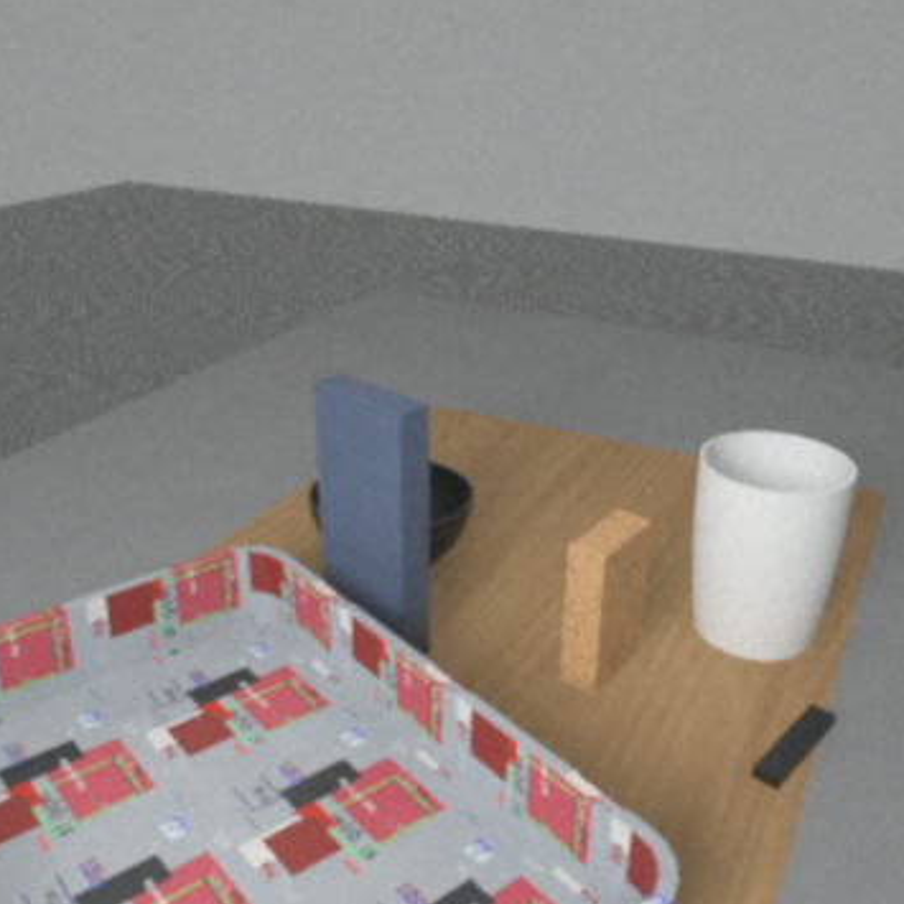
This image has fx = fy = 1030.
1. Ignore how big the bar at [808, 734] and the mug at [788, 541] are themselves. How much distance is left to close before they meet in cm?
4.4 cm
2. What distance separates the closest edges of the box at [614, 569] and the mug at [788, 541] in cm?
3.3 cm
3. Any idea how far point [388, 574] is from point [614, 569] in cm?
11.5 cm
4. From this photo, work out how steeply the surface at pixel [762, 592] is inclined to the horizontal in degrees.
86 degrees
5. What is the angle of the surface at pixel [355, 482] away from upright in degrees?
0 degrees
